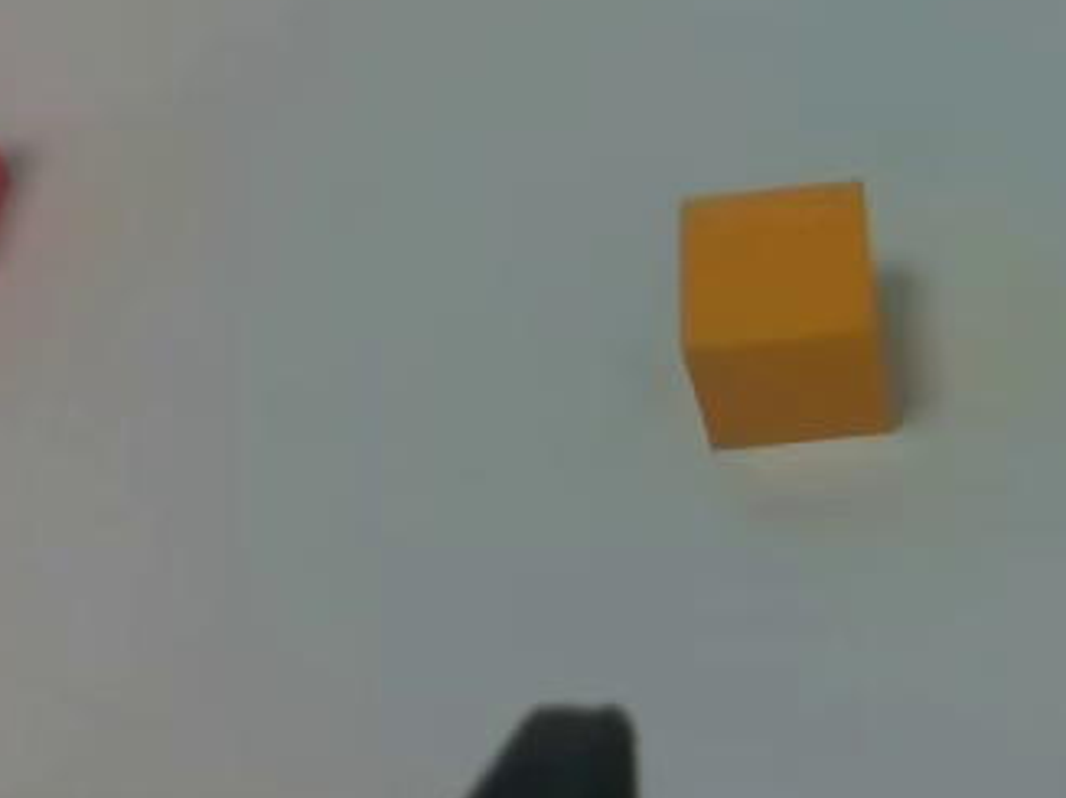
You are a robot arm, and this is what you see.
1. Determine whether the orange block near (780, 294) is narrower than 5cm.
Yes
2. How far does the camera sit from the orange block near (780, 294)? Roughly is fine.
~0.39m
